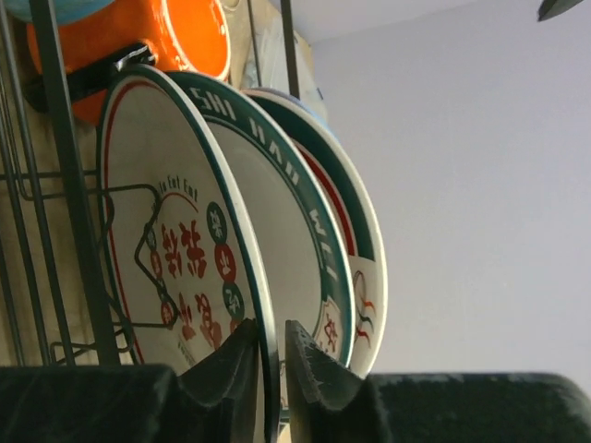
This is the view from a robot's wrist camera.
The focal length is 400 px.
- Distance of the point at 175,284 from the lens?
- About 194 mm from the camera.
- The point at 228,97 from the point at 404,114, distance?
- 631 mm
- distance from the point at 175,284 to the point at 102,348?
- Best guess: 51 mm.
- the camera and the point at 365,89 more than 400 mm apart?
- yep
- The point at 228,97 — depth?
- Somewhere near 169 mm.
